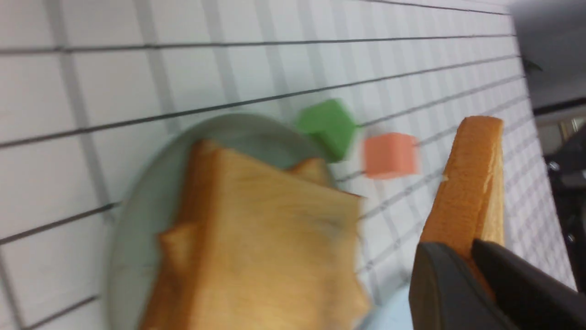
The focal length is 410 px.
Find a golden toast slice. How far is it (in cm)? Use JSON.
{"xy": [267, 283], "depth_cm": 23.3}
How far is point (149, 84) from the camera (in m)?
0.266
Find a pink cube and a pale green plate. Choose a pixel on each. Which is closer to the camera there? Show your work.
Pink cube: at (391, 159), depth ≈ 38.6 cm
Pale green plate: at (251, 133), depth ≈ 30.2 cm
Depths: 30.2 < 38.6
Answer: pale green plate
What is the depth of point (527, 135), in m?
0.816
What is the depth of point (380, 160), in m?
0.395
